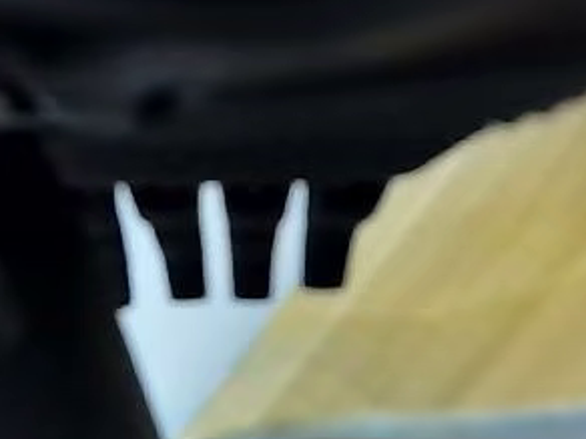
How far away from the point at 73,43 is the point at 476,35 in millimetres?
33

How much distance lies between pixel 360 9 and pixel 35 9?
25 mm

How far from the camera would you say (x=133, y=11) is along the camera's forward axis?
4.7 cm

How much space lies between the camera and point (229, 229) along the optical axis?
0.439 ft

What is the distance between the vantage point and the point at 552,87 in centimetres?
6.5

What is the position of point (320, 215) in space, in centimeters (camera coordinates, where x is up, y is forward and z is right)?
(0.1, 12.8, 0.5)

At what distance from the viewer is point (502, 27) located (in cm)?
5.5

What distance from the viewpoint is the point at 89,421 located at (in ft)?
0.197

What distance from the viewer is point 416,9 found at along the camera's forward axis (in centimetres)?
5.1

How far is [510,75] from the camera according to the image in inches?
2.41

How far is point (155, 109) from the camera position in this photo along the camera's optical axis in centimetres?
5.6

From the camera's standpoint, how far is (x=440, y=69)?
58mm

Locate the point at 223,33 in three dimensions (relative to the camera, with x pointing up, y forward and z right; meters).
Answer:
(0.014, 0.049, -0.006)

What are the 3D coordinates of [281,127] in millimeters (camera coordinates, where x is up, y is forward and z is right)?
(9, 62, -1)
